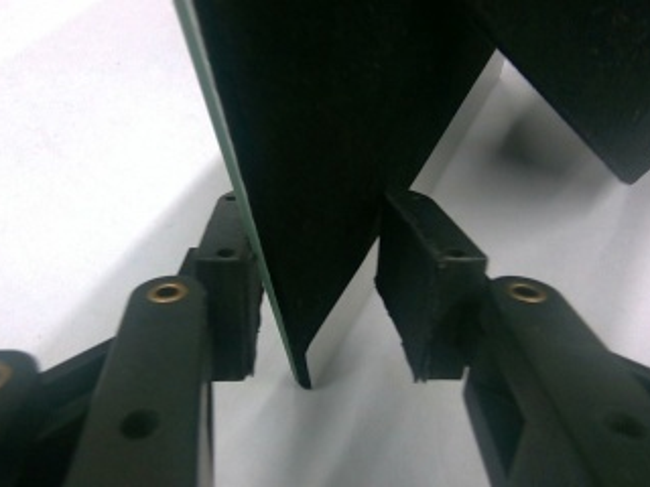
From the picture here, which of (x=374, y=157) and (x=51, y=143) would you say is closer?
(x=374, y=157)

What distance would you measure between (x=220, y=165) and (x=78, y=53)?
0.365ft

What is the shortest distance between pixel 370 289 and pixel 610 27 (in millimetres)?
89

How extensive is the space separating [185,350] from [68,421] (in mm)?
19

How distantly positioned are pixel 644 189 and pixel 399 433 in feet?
0.409

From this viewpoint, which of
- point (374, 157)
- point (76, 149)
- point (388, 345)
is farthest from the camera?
point (76, 149)

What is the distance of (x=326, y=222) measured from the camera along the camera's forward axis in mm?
87

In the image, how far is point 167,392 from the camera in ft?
0.173

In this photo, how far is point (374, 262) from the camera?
14.1 centimetres

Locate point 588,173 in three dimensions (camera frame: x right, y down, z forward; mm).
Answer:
(95, -26, 167)

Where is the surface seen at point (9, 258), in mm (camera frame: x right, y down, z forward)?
(-108, 5, 142)

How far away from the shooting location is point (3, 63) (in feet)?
0.666

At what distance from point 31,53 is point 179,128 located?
0.336 feet

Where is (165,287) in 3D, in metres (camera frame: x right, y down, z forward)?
(-0.027, 0.007, 0.072)

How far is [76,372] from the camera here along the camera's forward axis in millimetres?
63

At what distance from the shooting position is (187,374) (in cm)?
5.5

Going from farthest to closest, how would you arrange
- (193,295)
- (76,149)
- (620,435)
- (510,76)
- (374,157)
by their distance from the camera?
(510,76) > (76,149) > (374,157) > (193,295) > (620,435)

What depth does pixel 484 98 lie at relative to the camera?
0.622 feet

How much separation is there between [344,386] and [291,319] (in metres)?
0.041

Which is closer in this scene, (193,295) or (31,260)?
(193,295)

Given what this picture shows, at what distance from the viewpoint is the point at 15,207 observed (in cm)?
15.4

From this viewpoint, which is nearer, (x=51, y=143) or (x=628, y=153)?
(x=628, y=153)

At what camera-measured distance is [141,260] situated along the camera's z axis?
143 mm
